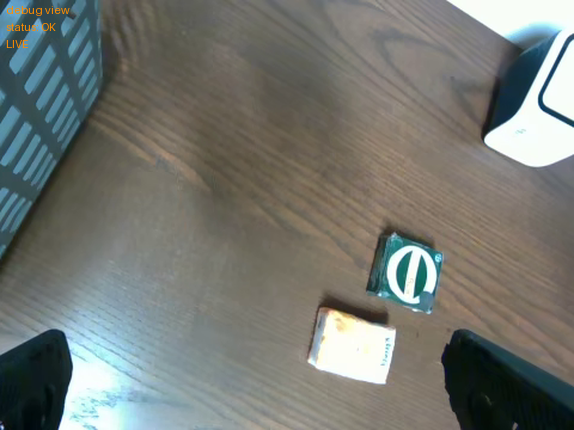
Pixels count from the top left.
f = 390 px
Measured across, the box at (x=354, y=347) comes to 2.9 inches.
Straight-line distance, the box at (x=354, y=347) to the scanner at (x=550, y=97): 12.9 inches.
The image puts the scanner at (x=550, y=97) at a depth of 15.6 inches.
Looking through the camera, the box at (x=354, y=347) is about 13.8 inches away.
